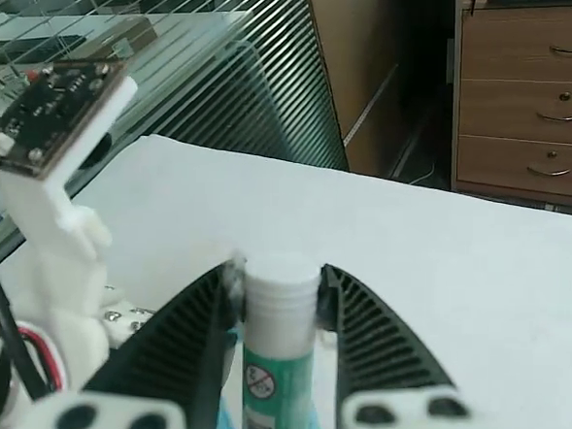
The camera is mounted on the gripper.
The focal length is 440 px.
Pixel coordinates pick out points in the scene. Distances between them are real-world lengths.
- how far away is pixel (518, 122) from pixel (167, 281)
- 1.071 meters
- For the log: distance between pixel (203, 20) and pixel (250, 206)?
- 0.492 meters
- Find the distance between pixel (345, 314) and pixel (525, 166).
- 1.353 meters
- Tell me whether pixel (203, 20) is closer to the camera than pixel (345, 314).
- no
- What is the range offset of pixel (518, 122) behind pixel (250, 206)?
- 0.613 meters
